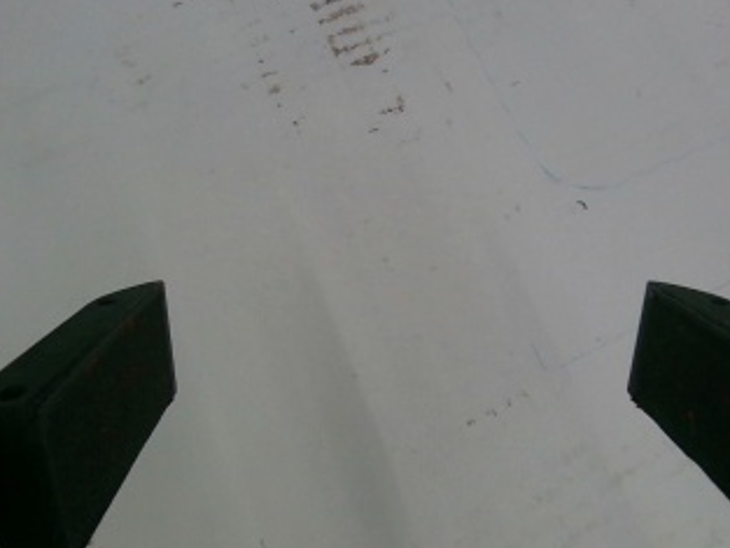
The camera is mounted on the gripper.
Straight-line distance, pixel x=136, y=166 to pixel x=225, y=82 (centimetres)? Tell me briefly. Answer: The straight-line distance between pixel x=136, y=166 and pixel x=225, y=82 is 6.5 cm.
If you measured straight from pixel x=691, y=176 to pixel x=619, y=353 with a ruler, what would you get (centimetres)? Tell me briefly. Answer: In the real scene, pixel x=691, y=176 and pixel x=619, y=353 are separated by 11.3 cm, point to point.
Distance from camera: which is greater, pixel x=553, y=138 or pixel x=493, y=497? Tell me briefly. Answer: Comparing pixel x=493, y=497 and pixel x=553, y=138, the more distant object is pixel x=553, y=138.
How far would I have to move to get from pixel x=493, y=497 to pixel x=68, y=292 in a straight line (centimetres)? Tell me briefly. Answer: The direct distance between pixel x=493, y=497 and pixel x=68, y=292 works out to 20.9 cm.
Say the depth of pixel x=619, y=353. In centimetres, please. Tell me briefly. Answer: Looking through the camera, pixel x=619, y=353 is about 24.7 cm away.
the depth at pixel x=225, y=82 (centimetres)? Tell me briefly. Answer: Along the camera's viewing axis, pixel x=225, y=82 is 26.6 cm out.
